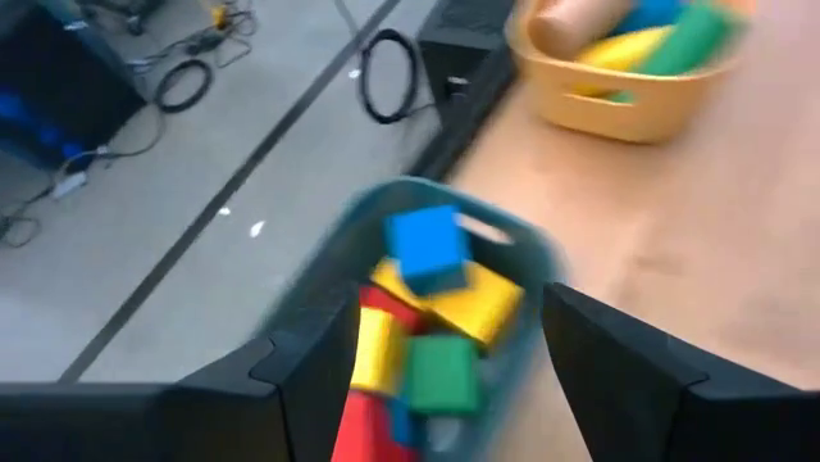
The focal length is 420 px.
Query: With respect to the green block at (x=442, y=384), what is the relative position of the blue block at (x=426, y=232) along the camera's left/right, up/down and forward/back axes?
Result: 0.007 m to the left, 0.062 m up, 0.003 m forward
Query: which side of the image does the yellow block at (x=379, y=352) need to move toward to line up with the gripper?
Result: right
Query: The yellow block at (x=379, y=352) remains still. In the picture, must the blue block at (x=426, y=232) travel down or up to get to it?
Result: down
